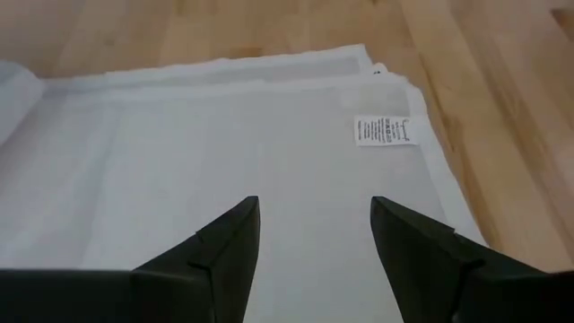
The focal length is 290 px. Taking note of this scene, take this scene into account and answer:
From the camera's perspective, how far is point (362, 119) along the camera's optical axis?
22.9 centimetres

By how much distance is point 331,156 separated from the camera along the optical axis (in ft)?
0.701

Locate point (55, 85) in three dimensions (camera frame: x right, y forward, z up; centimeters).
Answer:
(-20.7, 25.4, 7.0)

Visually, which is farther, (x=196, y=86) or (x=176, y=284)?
(x=196, y=86)

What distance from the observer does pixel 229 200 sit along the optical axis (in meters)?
0.199

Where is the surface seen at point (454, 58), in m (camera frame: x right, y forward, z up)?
(0.148, 0.259, 0.095)

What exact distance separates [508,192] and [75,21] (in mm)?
416

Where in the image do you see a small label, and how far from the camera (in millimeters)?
[387,131], 223 millimeters

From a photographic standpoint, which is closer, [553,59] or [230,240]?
[230,240]

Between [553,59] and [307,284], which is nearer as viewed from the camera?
[307,284]

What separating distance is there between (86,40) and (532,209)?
0.400 m

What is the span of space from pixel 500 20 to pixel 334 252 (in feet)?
0.934

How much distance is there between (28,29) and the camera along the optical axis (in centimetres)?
29.1

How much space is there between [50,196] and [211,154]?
0.380ft

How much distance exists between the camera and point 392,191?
200mm

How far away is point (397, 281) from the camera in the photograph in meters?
0.087

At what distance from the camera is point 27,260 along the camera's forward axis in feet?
0.601

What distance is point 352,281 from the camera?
17.3 cm
